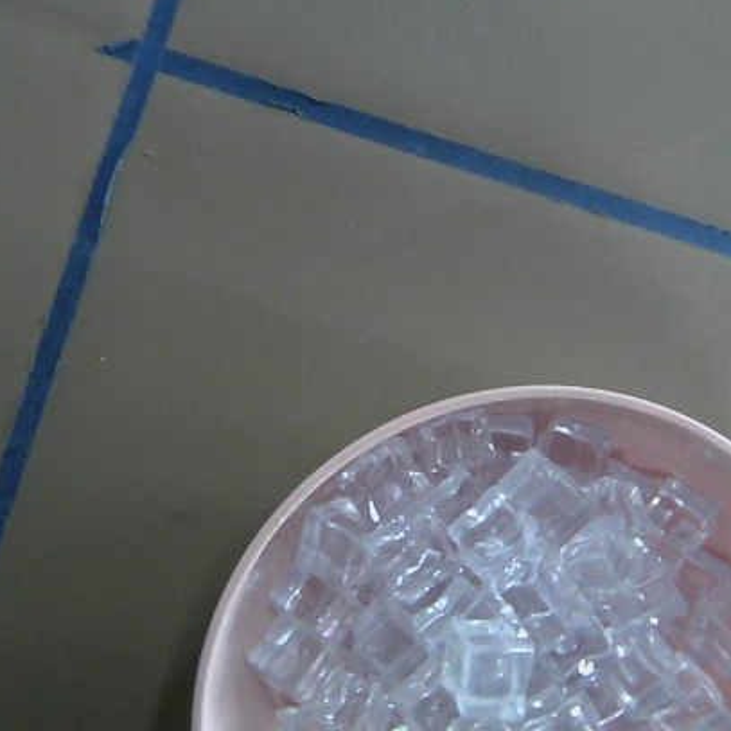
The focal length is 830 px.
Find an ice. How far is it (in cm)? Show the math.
Pixel: (489, 658)
Opposite edges: (444, 665), (528, 674)
Span in pixels = √((528 − 444)² + (674 − 665)²) = 84 px
Real span ≈ 2.8 cm
Distance from the camera = focal length × real span ÷ span in pixels = 830 × 2.8 ÷ 84 = 27.7 cm
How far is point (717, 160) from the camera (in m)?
0.341
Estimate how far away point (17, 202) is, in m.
0.331
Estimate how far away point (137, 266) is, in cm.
33.3
